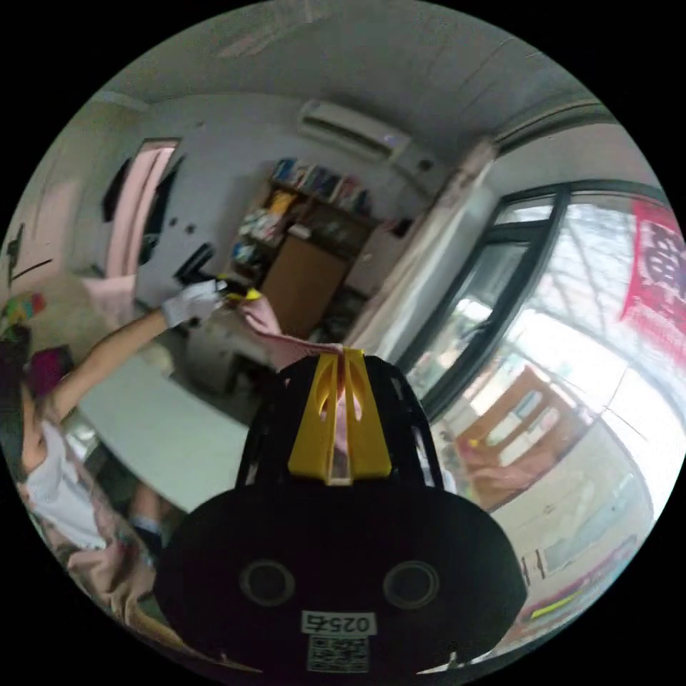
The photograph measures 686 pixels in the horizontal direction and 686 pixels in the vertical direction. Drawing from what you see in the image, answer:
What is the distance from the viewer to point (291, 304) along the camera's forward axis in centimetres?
153.8

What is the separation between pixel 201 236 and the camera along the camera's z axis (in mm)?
1396

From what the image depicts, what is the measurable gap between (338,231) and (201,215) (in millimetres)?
1283

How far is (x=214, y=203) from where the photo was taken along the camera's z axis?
4.206 ft

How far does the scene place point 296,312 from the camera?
61.63 inches

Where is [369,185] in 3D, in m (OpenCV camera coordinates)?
(0.226, -1.387, 1.349)

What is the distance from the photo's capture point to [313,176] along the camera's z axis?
4.046 ft

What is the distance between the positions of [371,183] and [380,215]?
0.301 meters

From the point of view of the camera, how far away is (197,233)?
1.375m

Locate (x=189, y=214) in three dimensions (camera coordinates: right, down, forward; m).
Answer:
(-1.421, -1.249, 1.270)

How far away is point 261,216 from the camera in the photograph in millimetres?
1301

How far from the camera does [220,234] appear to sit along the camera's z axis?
1427 millimetres

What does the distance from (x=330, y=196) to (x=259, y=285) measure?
37.06 inches

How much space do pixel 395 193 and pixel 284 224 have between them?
3.269 ft

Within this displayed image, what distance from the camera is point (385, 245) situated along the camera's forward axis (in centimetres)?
149.5

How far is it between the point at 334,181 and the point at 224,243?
1.101 m

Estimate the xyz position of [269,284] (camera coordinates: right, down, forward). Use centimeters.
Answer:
(-57.0, -51.0, 146.3)
